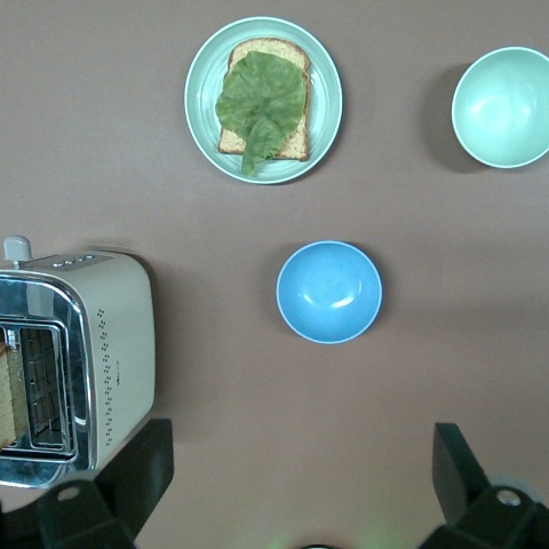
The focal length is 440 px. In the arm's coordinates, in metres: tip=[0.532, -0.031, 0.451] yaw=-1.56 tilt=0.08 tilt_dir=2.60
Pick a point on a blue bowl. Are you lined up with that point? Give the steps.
Blue bowl: at (329, 283)
Where the gripper would land: (338, 273)
Offset right in the picture ≈ -0.013 m
Offset up in the picture ≈ -0.014 m
Picture right, in the arm's axes = (cos(yaw), sin(yaw)) = (cos(-1.56), sin(-1.56)) = (0.011, -1.000)
Picture up, in the arm's axes = (-sin(yaw), cos(yaw)) = (1.000, 0.011)
Move = offset right · picture right + offset up · picture up = -0.013 · (0.011, -1.000) + (-0.014) · (1.000, 0.011) = (-0.014, 0.013) m
New position = tip + move = (0.532, -0.031) + (-0.014, 0.013) = (0.518, -0.018) m
Length of the move = √((-0.014)² + 0.013²) = 0.019 m
Lined up (within 0.02 m)? 0.019 < 0.02, so yes
